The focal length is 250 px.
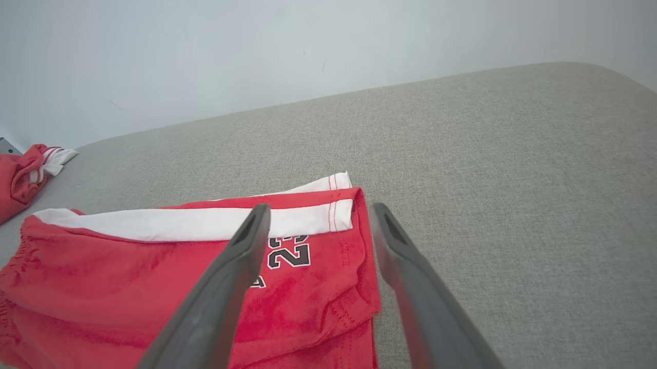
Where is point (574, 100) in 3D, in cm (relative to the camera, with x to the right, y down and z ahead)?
(26.4, -8.8, 25.7)

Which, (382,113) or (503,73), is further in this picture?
(503,73)

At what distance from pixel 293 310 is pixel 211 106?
571mm

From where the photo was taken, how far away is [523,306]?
0.445 feet

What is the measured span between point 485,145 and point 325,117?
0.184 meters

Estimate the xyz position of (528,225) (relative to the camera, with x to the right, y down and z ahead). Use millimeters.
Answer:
(136, 29, 166)

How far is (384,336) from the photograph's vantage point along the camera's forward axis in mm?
141

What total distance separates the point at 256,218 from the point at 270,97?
52.0 cm

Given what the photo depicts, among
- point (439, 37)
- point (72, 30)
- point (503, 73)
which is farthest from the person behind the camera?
point (72, 30)

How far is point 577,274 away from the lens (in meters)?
0.140

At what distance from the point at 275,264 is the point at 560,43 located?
601 millimetres

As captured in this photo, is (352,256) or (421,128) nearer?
(352,256)

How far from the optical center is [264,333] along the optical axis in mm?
151

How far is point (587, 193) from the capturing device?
0.174 metres

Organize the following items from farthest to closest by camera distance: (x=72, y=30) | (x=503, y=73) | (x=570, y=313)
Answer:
(x=72, y=30)
(x=503, y=73)
(x=570, y=313)

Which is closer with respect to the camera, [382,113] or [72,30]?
[382,113]

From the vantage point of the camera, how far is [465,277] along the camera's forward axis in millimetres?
152

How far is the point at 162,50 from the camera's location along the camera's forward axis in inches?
20.37

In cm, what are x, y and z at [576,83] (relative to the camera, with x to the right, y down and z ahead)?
(29.6, -11.9, 28.5)

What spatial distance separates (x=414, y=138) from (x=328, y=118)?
0.118 metres

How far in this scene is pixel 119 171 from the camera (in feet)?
1.107

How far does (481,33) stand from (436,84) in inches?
7.74

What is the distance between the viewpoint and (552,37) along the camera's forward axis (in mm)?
422
